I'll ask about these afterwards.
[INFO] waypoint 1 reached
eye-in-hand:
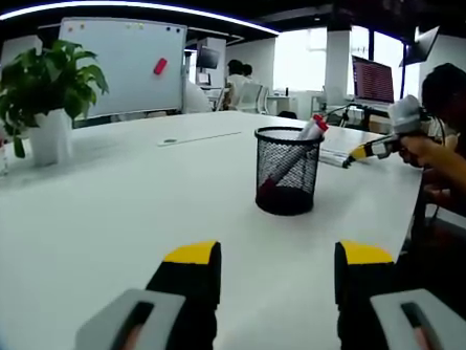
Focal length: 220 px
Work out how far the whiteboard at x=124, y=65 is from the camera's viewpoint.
About 113.2 cm.

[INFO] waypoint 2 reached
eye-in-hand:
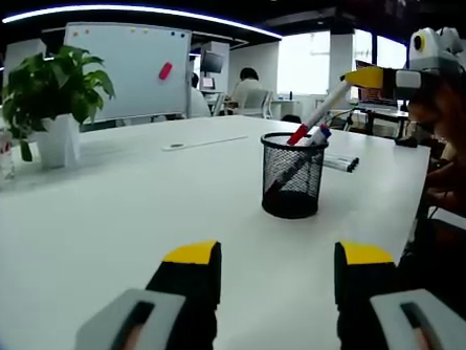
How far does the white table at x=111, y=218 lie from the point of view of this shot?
About 27.9 cm.

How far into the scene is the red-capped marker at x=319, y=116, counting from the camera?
About 26.0 cm.

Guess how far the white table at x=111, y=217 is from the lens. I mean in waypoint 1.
About 26.4 cm.

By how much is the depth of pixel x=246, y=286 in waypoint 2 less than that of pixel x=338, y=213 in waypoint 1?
8.8 cm.

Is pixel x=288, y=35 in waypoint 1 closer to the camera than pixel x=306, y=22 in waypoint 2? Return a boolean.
False

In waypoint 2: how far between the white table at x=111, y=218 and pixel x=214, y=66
About 379.1 cm.

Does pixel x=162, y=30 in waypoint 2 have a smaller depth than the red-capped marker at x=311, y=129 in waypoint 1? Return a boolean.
False

